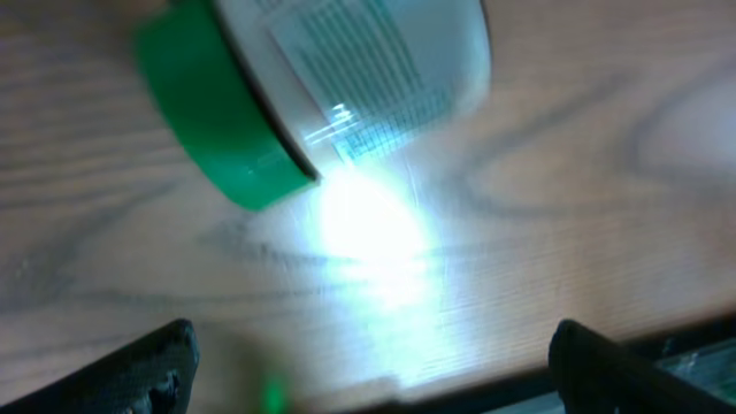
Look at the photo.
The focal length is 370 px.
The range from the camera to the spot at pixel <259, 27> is 3 in.
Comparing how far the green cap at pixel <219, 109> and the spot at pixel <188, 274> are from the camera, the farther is the spot at pixel <188, 274>.
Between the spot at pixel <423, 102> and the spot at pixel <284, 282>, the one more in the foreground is the spot at pixel <423, 102>.
